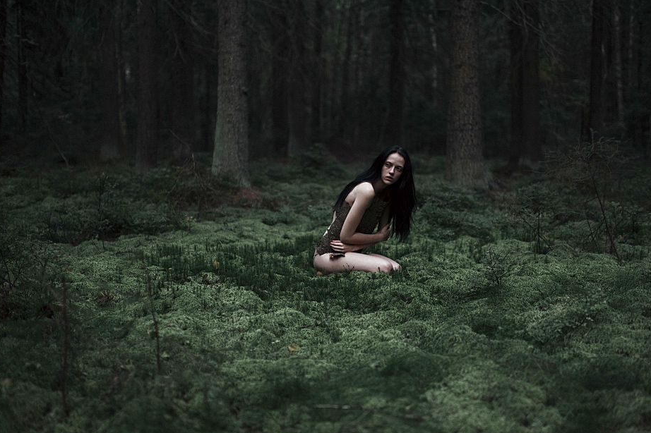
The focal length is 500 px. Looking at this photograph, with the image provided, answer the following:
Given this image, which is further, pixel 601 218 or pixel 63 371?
pixel 601 218

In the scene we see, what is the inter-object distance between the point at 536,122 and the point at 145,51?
1181 centimetres

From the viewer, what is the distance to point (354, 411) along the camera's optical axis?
283 centimetres

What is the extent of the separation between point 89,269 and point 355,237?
9.66 ft

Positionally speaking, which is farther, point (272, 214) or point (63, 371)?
point (272, 214)

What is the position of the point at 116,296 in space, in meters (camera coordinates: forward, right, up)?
(4.78, -1.97, -0.75)

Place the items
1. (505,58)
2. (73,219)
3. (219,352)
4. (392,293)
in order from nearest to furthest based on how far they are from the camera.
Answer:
1. (219,352)
2. (392,293)
3. (73,219)
4. (505,58)

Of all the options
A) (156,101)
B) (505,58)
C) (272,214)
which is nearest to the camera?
(272,214)

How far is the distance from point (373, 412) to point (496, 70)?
23.7 m

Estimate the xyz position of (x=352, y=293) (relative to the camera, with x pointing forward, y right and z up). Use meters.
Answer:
(4.94, 0.27, -0.75)

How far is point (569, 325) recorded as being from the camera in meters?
3.85

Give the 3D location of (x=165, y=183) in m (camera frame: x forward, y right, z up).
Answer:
(10.21, -3.23, 0.68)

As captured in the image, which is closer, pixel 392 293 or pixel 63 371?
pixel 63 371

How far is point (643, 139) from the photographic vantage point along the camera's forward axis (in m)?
19.7

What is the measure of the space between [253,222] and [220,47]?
496 centimetres

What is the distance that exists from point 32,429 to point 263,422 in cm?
120

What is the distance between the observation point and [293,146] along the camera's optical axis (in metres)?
20.4

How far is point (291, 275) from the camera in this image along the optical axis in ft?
18.5

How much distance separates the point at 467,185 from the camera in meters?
11.3

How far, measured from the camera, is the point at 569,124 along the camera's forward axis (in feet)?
101

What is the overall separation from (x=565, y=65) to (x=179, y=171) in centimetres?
899

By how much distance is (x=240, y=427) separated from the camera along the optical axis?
2.74m

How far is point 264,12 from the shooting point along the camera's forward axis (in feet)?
53.8
